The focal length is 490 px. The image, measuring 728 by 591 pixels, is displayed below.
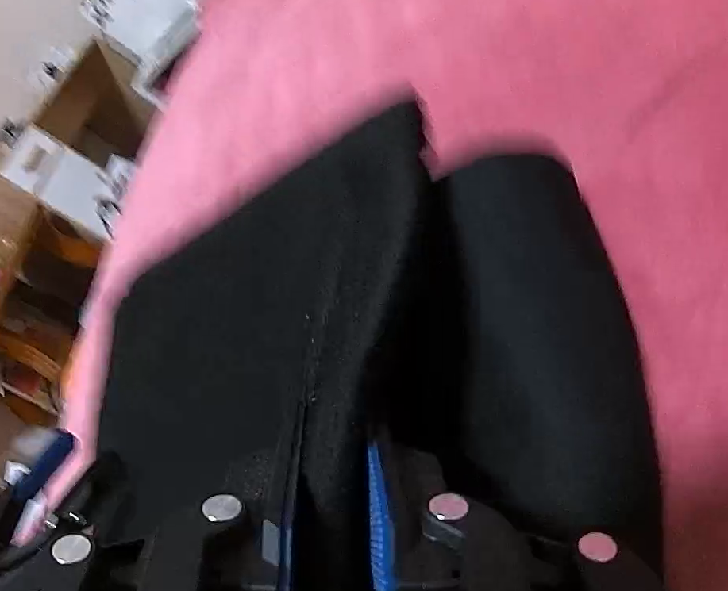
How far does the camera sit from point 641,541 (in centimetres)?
10.9

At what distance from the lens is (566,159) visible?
21.2cm

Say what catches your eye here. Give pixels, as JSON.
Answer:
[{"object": "black pants", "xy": [369, 270]}]

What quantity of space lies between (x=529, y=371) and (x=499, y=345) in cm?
1.3

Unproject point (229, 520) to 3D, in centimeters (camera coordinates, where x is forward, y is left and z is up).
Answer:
(7.8, 2.3, -4.0)

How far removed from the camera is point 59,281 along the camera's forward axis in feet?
5.22

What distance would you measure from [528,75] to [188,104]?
0.64 meters

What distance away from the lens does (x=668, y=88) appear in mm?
186

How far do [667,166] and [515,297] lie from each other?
10.2 cm

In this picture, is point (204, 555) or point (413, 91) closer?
point (204, 555)

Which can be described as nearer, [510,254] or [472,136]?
[510,254]

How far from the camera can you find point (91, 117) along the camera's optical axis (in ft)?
7.05

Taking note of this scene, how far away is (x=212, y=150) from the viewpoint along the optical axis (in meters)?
0.52

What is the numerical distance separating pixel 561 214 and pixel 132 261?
0.54 m

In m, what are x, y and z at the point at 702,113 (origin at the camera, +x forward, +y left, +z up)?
(0.170, -0.155, 0.082)

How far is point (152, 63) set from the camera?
1692mm

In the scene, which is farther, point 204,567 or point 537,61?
point 537,61

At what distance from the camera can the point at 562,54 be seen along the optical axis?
0.781 ft
